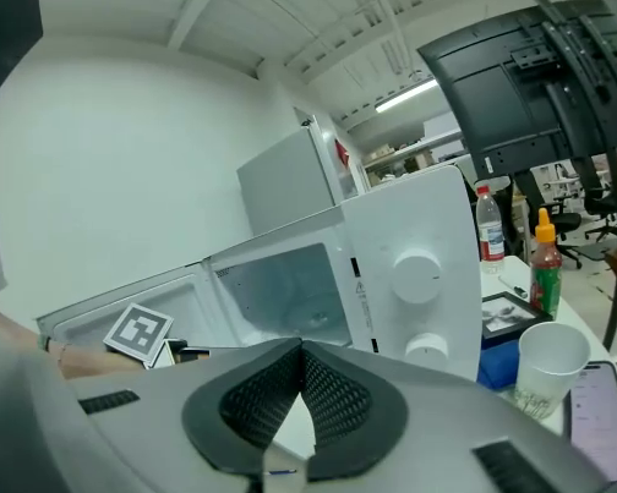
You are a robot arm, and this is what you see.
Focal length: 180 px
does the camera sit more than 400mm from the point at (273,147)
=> Yes.
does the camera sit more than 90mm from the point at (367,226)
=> Yes.
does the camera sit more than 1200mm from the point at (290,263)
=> No.
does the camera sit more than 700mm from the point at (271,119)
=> Yes.
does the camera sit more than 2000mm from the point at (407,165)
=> Yes.
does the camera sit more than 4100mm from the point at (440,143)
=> No.
